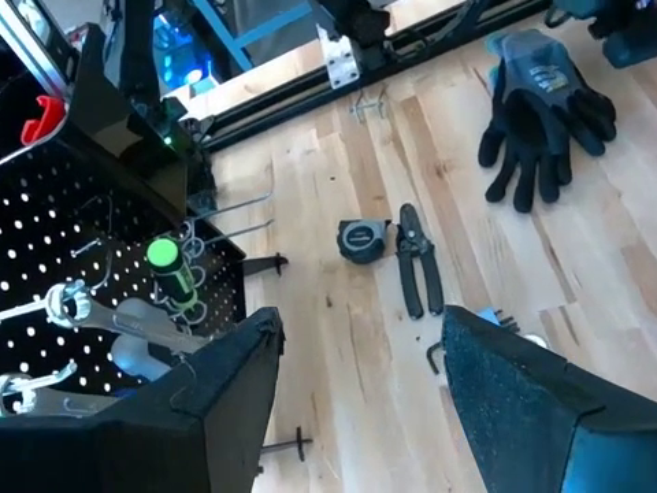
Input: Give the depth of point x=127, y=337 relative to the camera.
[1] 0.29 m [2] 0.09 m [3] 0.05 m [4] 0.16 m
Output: [1]
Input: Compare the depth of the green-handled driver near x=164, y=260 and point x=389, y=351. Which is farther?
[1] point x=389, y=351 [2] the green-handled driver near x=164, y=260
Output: [1]
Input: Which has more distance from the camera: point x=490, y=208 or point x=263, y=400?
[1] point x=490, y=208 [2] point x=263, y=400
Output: [1]
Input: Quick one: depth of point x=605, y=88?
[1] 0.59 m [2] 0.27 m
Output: [1]
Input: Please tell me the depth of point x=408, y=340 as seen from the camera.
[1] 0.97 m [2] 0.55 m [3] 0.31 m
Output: [2]
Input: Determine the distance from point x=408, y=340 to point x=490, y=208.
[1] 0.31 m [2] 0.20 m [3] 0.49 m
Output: [2]
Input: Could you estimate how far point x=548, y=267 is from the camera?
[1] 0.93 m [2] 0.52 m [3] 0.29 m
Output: [2]
